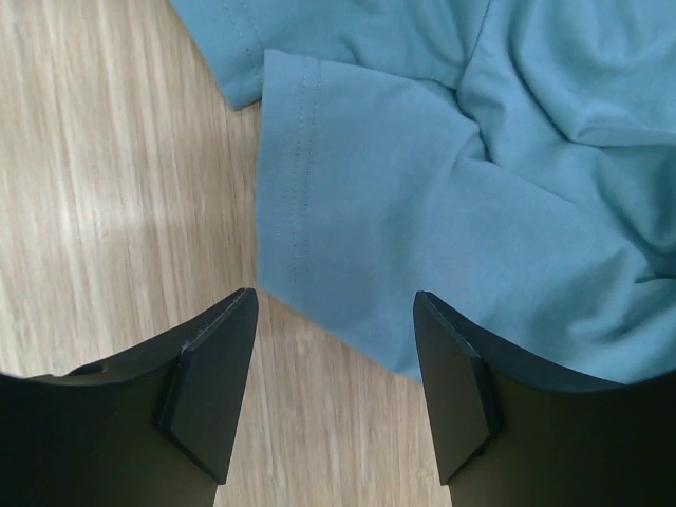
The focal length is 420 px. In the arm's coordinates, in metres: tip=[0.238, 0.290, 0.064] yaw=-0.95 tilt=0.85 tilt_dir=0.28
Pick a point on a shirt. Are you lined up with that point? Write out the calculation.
Shirt: at (349, 202)
Where the gripper would land if lowered vertically: (300, 284)
Offset right in the picture ≈ 0.022 m
Offset up in the picture ≈ 0.038 m
Picture right, in the arm's axes = (cos(yaw), sin(yaw)) = (cos(-0.95), sin(-0.95)) = (0.582, -0.813)
Picture up, in the arm's axes = (-sin(yaw), cos(yaw)) = (0.813, 0.582)
Move = offset right × picture right + offset up × picture up = 0.022 × (0.582, -0.813) + 0.038 × (0.813, 0.582) = (0.044, 0.004) m
New position = tip + move = (0.238, 0.290) + (0.044, 0.004) = (0.282, 0.294) m
Distance to move = √(0.044² + 0.004²) = 0.044 m
Lined up (within 0.02 m)? 0.044 ≥ 0.02, so no
